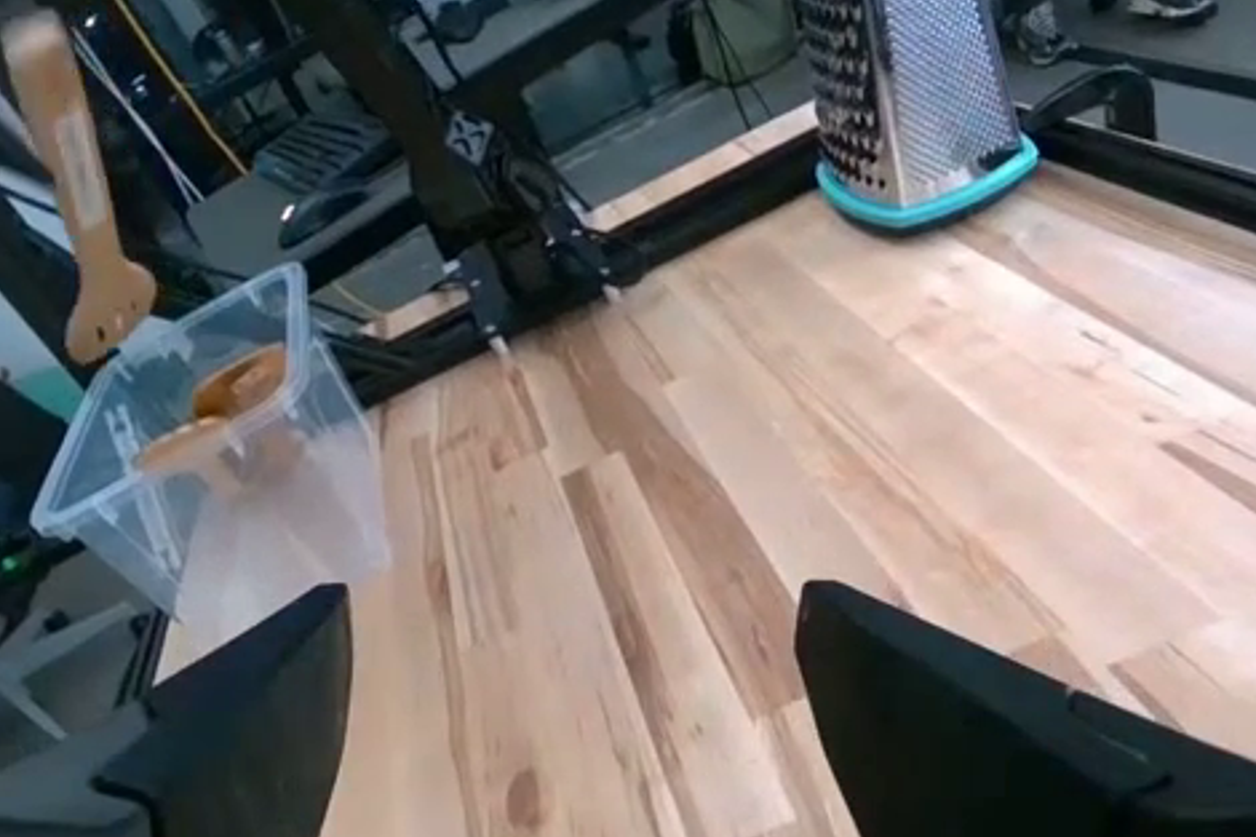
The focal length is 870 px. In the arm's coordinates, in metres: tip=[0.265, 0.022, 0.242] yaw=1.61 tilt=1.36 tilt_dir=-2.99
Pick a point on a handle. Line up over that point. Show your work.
Handle: pixel (113, 287)
Going straight down, the gripper lands: below the image
Offset right in the image ~ -0.174 m
Offset up in the image ~ 0.238 m
Image right, in the arm's axes = (cos(yaw), sin(yaw)) = (cos(1.61), sin(1.61)) = (-0.039, 0.999)
Image up, in the arm's axes = (-sin(yaw), cos(yaw)) = (-0.999, -0.039)
Move = offset right * image right + offset up * image up = -0.174 * (-0.039, 0.999) + 0.238 * (-0.999, -0.039) = (-0.231, -0.183) m
Goal = tip + move = (0.265, 0.022) + (-0.231, -0.183) = (0.034, -0.161) m
Distance to move = sqrt((-0.231)**2 + (-0.183)**2) = 0.295 m
Lined up before the move (within 0.02 m)? 0.295 >= 0.02, so no
